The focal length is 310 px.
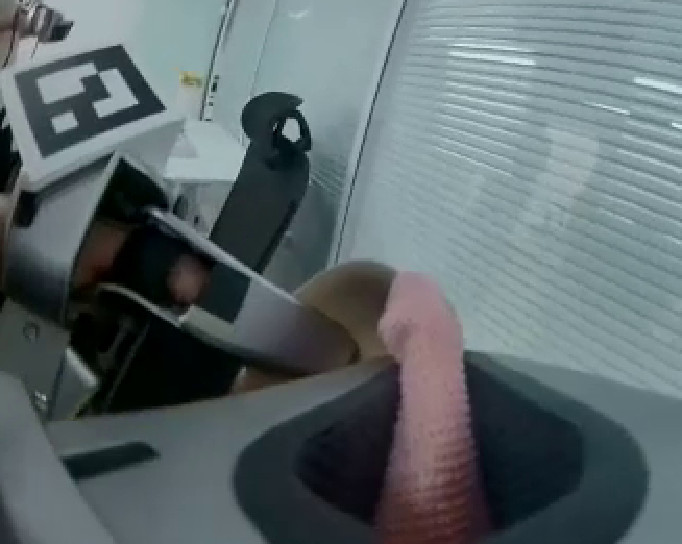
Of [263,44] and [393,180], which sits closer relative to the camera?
[393,180]

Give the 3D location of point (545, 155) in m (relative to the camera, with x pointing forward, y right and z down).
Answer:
(0.367, 0.292, -0.164)

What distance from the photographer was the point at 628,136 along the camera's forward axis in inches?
10.24

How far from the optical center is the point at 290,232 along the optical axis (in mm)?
1116

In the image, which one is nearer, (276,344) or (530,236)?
(276,344)

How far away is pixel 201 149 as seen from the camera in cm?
131.3

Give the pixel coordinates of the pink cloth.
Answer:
(426,505)

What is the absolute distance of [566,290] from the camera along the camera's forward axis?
38.0cm

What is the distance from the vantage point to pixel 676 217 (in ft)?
0.76

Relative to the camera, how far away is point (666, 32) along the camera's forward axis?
0.570 feet

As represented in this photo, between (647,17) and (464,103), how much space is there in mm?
333

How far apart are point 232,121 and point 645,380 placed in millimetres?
2116

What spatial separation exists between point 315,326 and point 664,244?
411mm

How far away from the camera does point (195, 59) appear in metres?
2.81

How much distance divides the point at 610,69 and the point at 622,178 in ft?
0.52

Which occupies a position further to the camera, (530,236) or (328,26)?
(328,26)

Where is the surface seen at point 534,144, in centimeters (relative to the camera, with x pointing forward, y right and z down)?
(37.8, 28.3, -18.5)

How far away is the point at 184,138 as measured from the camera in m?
1.39
